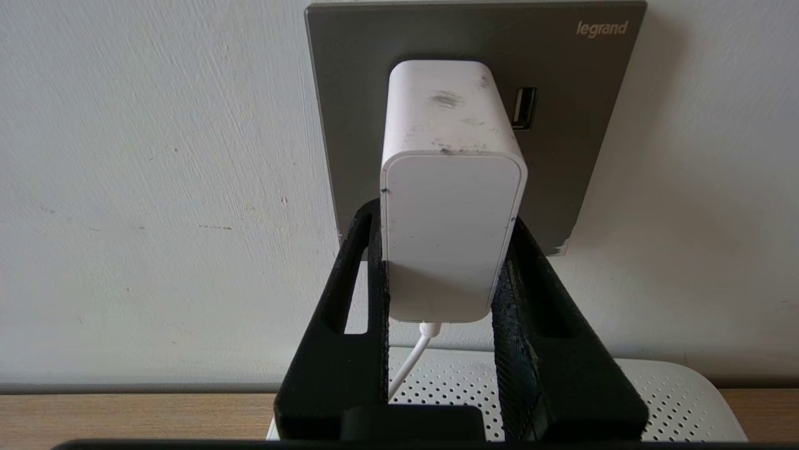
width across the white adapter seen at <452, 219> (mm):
31
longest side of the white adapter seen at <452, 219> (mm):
74
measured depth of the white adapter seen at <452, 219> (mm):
93
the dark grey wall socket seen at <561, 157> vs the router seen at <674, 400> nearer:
dark grey wall socket
